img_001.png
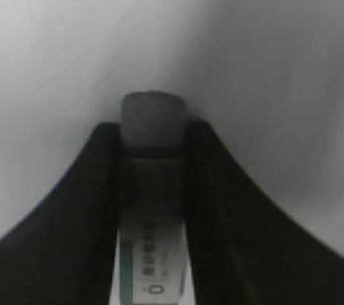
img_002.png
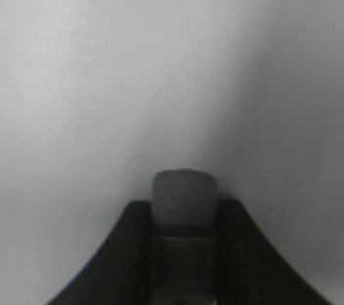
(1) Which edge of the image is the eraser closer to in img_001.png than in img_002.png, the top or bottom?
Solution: top
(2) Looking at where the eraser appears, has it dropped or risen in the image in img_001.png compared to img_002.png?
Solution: risen
